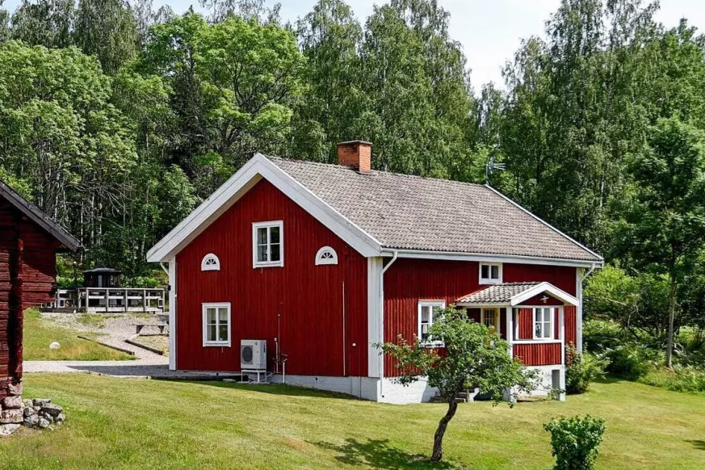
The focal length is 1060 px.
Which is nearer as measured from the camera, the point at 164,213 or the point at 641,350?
the point at 641,350

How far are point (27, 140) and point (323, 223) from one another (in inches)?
1231

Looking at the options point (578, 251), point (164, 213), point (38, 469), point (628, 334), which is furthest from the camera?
point (164, 213)

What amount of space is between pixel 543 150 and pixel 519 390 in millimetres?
27360

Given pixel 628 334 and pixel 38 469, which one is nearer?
pixel 38 469

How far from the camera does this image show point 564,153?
5770 centimetres

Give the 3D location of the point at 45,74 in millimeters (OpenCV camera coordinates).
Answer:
(-17316, -9058, 58545)

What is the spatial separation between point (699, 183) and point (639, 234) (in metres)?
3.07

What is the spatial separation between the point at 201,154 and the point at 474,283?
106ft

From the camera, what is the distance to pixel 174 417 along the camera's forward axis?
23900 mm

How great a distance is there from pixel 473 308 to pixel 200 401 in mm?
11233

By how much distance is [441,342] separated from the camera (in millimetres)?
33076

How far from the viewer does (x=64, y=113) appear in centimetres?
5791

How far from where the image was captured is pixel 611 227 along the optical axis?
5316 centimetres

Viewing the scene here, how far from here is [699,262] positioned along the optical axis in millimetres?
44198

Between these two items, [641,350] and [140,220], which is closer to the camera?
[641,350]

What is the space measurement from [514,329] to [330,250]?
700 cm

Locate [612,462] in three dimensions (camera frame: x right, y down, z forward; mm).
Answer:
(5971, 5250, 25577)

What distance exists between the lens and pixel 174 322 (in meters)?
35.9

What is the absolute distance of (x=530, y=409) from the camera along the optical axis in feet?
108

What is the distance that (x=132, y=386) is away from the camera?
28.0 metres

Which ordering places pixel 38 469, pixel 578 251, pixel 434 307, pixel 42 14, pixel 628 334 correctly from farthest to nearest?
pixel 42 14 → pixel 628 334 → pixel 578 251 → pixel 434 307 → pixel 38 469

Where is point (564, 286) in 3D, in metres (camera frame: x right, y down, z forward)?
(7.62, 1.84, 39.70)
